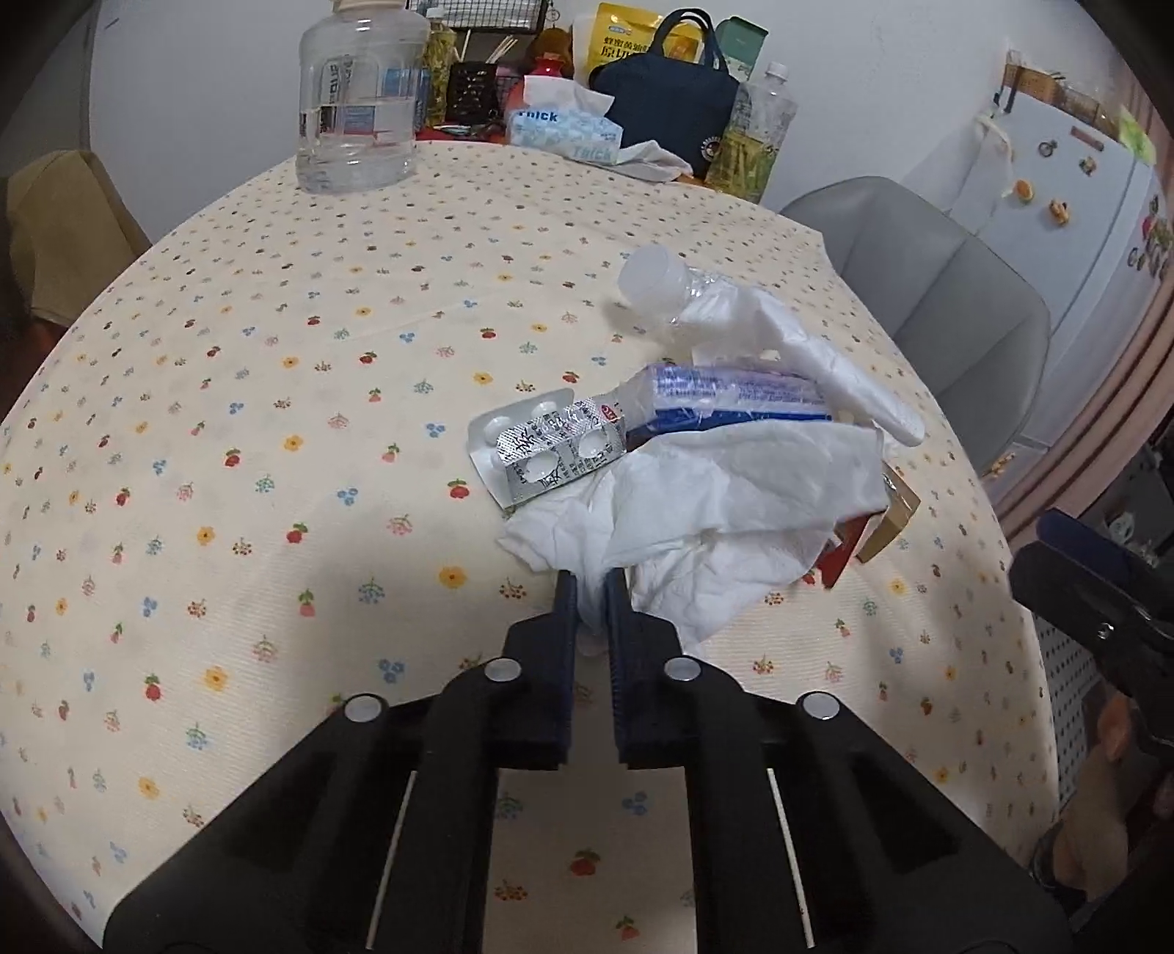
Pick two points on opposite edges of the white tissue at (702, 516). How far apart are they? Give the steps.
Actual size ≈ 5.4 cm
Endpoints: (661, 435), (748, 605)
Size in the image = √((748 − 661)² + (605 − 435)²) = 191 px
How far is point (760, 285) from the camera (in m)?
0.318
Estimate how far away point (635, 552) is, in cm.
11.9
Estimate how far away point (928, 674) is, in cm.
13.2
